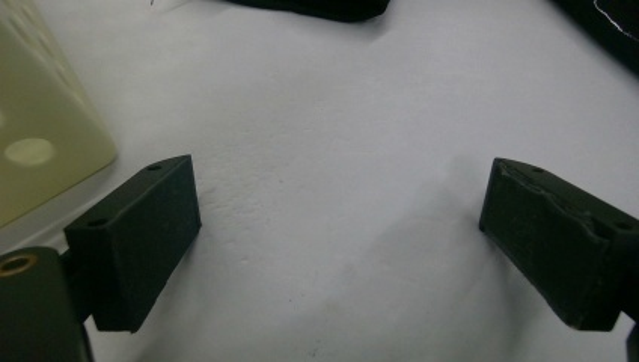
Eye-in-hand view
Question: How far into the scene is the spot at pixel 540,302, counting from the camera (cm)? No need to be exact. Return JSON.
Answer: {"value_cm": 9}

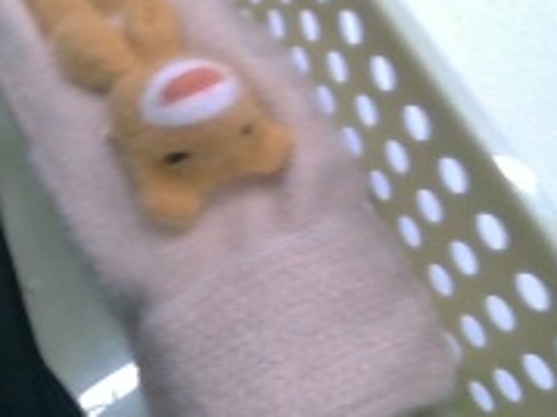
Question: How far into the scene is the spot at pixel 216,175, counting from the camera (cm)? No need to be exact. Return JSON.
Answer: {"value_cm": 17}

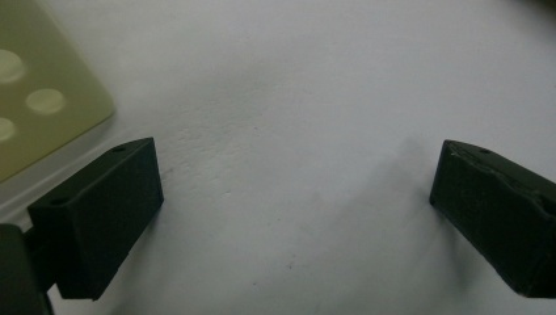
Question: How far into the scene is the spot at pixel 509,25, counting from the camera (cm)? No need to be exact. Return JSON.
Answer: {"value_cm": 14}

